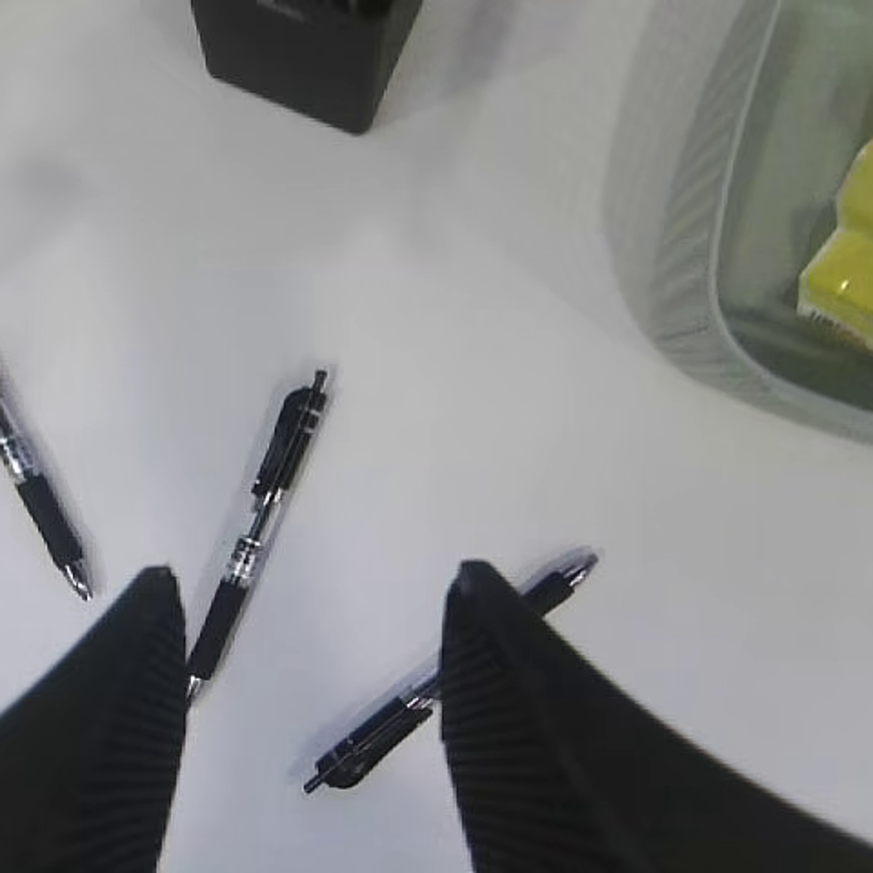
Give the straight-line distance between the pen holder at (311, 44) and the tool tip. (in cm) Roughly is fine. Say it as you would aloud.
Twenty-five centimetres
